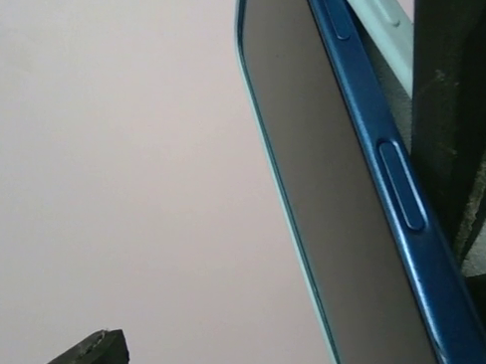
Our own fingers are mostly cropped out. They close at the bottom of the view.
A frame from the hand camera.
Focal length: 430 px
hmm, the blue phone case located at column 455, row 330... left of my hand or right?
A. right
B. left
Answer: A
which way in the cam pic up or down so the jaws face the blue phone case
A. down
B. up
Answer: B
